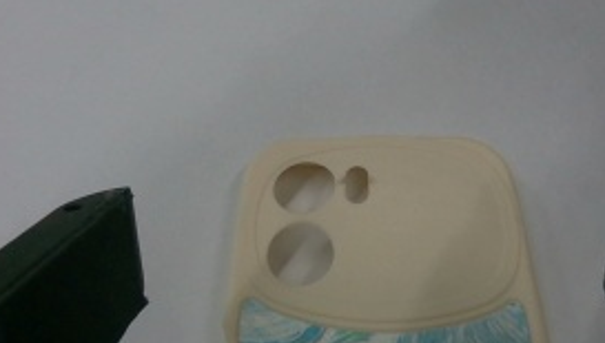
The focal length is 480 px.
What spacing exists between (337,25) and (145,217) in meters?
0.110

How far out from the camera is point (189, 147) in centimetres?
17.3

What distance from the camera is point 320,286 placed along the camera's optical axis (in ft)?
0.419

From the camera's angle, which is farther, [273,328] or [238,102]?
[238,102]

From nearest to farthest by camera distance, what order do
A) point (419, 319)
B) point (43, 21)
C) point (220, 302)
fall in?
point (419, 319)
point (220, 302)
point (43, 21)

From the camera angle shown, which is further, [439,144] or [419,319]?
[439,144]

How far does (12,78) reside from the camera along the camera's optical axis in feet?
0.654

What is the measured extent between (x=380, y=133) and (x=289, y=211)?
0.162ft

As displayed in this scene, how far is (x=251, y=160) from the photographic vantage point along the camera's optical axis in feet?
0.549

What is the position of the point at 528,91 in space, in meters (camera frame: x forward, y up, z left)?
(0.175, 0.030, -0.085)

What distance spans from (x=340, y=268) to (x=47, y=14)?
0.593 ft

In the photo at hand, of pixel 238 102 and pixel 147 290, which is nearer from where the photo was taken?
pixel 147 290

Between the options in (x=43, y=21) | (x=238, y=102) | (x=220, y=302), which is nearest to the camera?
(x=220, y=302)

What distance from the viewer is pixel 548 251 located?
0.140 meters

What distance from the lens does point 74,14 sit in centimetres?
21.9

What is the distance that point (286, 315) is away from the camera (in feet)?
0.406

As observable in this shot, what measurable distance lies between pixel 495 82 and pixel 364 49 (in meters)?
0.053

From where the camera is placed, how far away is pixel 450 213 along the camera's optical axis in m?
0.136

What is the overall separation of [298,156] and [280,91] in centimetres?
4.1

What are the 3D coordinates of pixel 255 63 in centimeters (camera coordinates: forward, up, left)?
(19.4, 4.3, 1.8)

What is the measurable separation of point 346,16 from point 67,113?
0.386 feet

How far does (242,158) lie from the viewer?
16.8 cm

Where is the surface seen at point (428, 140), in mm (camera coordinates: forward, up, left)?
(151, 10, -40)
